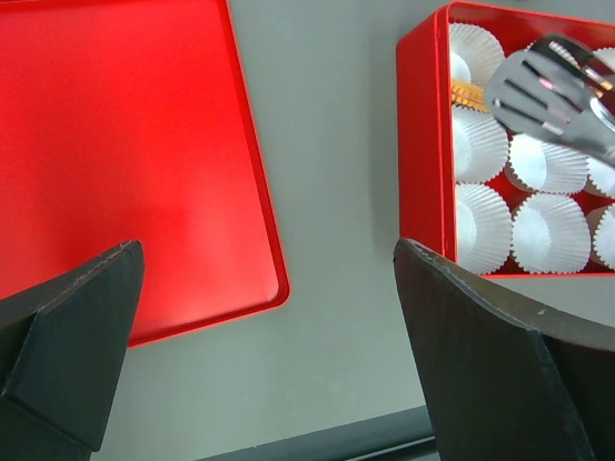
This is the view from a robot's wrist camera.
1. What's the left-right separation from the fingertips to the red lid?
12.1 cm left
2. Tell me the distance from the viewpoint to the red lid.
29.9 cm
